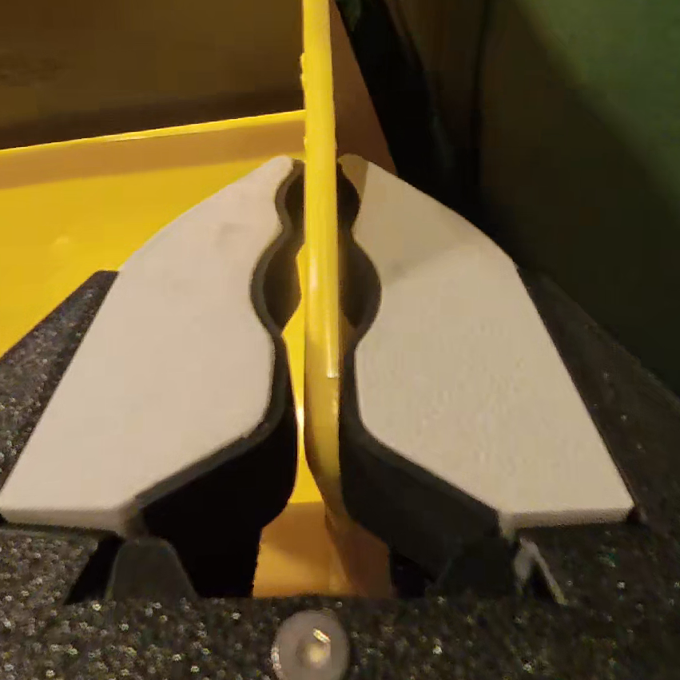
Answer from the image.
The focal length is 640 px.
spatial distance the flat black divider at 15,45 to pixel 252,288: 0.15 m
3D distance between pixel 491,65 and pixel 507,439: 0.13 m
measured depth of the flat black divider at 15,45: 0.18 m
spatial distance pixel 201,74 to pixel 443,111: 0.08 m
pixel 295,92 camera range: 0.21 m
